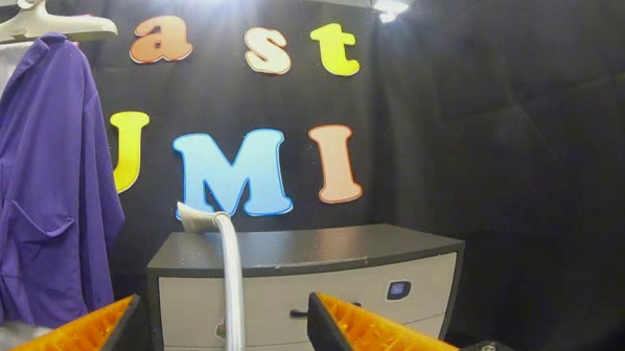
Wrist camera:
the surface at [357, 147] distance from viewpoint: 114.4 cm
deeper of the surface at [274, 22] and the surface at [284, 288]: the surface at [274, 22]
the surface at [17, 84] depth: 38.4 cm
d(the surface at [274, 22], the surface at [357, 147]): 62.4 cm
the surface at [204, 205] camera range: 96.4 cm
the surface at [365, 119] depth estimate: 117.5 cm
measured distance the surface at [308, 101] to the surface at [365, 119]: 21.0 cm
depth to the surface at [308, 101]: 113.2 cm
